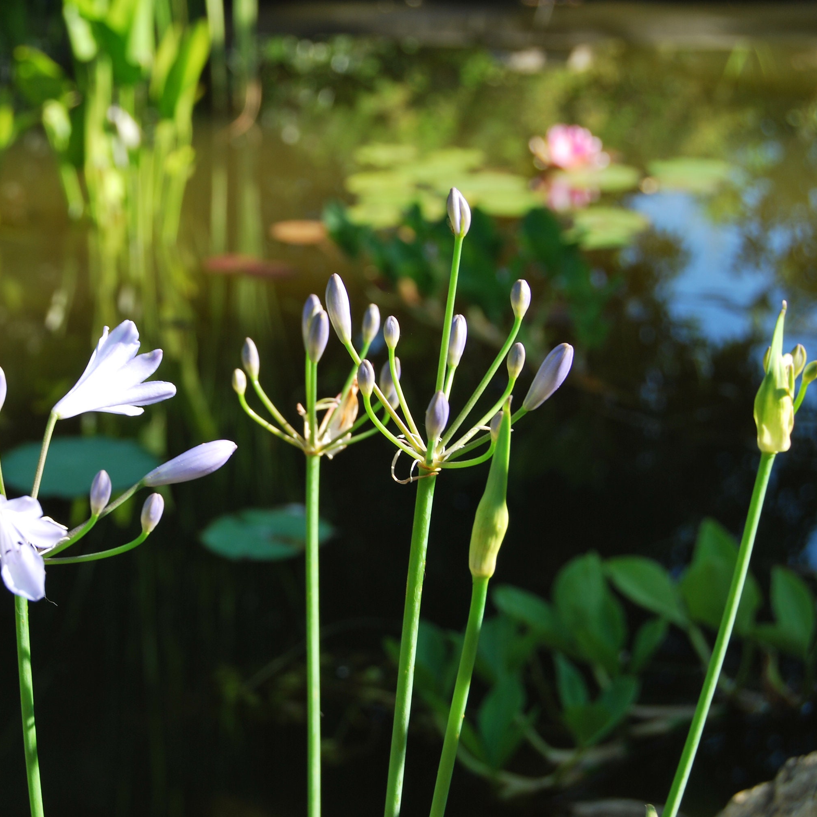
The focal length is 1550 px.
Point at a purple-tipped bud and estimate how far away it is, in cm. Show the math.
Position in the image: (191, 463)
Opposite edges: (144, 483), (237, 445)
Apparent size = sqrt((237 - 144)**2 + (483 - 445)**2) = 100 px
Real size ~ 3.5 cm
Distance = focal length * real size / apparent size = 1550 * 3.5 / 100 = 54.2 cm
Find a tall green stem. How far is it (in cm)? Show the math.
Position in the image: (409, 643)
Opposite edges: (392, 816), (426, 479)
Apparent size = sqrt((426 - 392)**2 + (816 - 479)**2) = 339 px
Real size ~ 12.7 cm
Distance = focal length * real size / apparent size = 1550 * 12.7 / 339 = 58.1 cm
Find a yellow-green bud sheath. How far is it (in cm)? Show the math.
Position in the image: (493, 503)
Opposite edges: (481, 577), (510, 398)
Apparent size = sqrt((510 - 481)**2 + (577 - 398)**2) = 181 px
Real size ~ 6.3 cm
Distance = focal length * real size / apparent size = 1550 * 6.3 / 181 = 54.0 cm
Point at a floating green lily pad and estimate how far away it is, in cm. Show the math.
Position in the image: (78, 466)
Opposite edges: (5, 470), (156, 458)
Apparent size = sqrt((156 - 5)**2 + (470 - 458)**2) = 151 px
Real size ~ 13.3 cm
Distance = focal length * real size / apparent size = 1550 * 13.3 / 151 = 136.5 cm
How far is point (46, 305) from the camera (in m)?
1.823
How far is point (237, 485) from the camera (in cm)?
136.8
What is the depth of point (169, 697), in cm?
103.8
